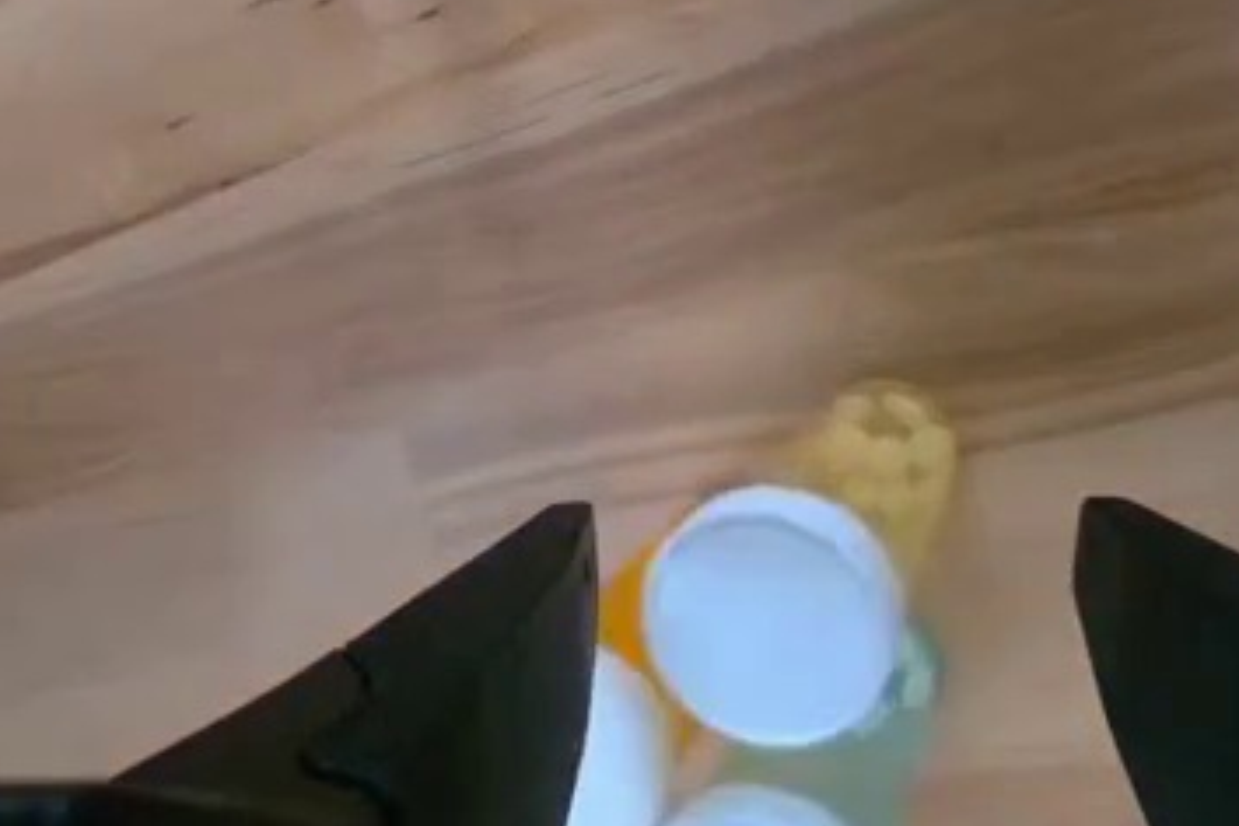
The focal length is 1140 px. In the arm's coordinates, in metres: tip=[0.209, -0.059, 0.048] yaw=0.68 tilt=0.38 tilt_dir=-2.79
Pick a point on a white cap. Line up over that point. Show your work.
White cap: pixel (775, 593)
Spot straight below the gripper: (862, 534)
Gap right in the image: about -0.008 m
Gap up in the image: about -0.007 m
Image right, in the arm's axes = (cos(yaw), sin(yaw)) = (cos(0.68), sin(0.68)) = (0.778, 0.629)
Image up, in the arm's axes = (-sin(yaw), cos(yaw)) = (-0.629, 0.778)
Move = gap right * image right + gap up * image up = -0.008 * (0.778, 0.629) + (-0.007) * (-0.629, 0.778) = (-0.002, -0.010) m
New position = tip + move = (0.209, -0.059) + (-0.002, -0.010) = (0.207, -0.069) m
Distance to move = sqrt((-0.002)^2 + (-0.010)^2) = 0.010 m
Lined up already (within 0.02 m)? 0.010 < 0.02, so yes
